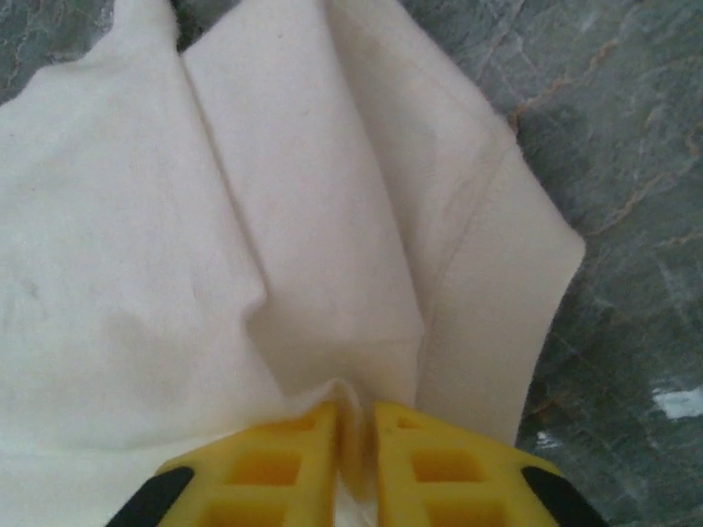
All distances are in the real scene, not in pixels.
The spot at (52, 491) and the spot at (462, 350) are 0.12 m apart.
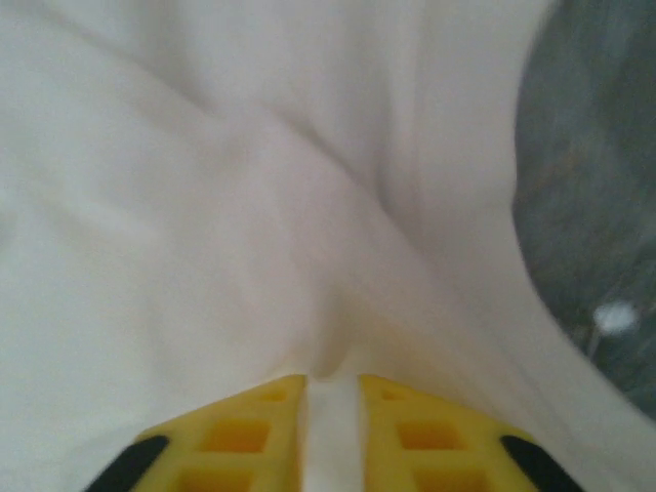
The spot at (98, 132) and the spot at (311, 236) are 0.07 m apart.
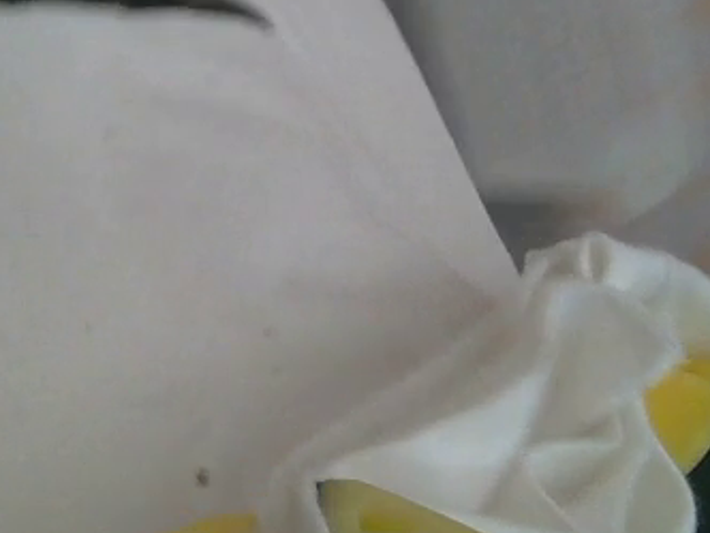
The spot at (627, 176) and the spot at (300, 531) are 0.58 m apart.
